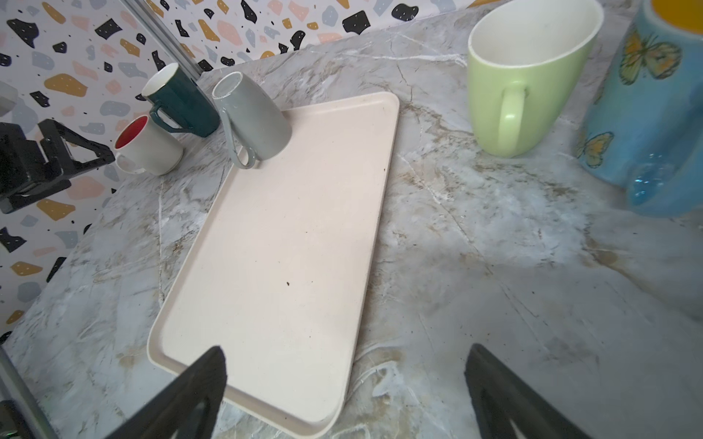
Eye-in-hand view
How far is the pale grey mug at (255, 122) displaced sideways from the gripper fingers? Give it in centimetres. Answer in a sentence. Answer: The lateral shift required before the jaws line up with the pale grey mug at (255, 122) is 13.4cm to the left.
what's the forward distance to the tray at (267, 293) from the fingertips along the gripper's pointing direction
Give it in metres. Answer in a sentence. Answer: In the pointing direction, the distance still to close between the jaws and the tray at (267, 293) is 0.155m.
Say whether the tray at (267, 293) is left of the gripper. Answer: yes
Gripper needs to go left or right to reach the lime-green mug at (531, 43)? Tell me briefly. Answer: The lime-green mug at (531, 43) lies to the gripper's right.
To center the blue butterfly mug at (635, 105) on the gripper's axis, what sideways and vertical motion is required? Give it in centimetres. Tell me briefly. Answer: You'd move 18.3cm to the right and 7.8cm up.
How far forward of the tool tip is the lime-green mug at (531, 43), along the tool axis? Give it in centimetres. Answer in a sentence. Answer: The fingertips would come level with the lime-green mug at (531, 43) after a forward move of 19.2cm.
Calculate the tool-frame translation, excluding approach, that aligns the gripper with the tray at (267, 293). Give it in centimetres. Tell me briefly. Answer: You'd move 9.3cm to the left and 11.2cm down.
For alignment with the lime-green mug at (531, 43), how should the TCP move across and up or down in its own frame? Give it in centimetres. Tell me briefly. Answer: You'd move 15.8cm to the right and 11.9cm up.
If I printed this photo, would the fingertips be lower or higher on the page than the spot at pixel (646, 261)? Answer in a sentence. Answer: In the photo, the fingertips appear lower than the spot at pixel (646, 261).
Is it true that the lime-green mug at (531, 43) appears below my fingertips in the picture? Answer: No.
